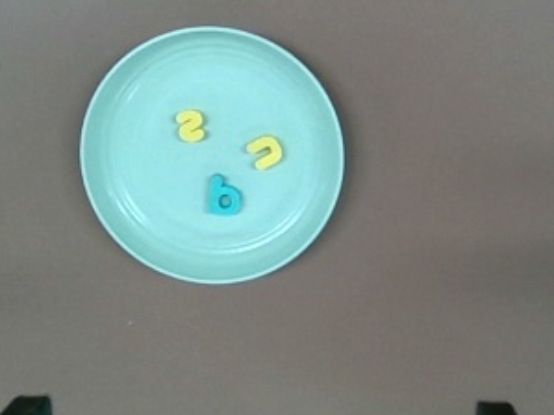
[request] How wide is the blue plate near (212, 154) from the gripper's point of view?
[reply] Looks like 0.199m.
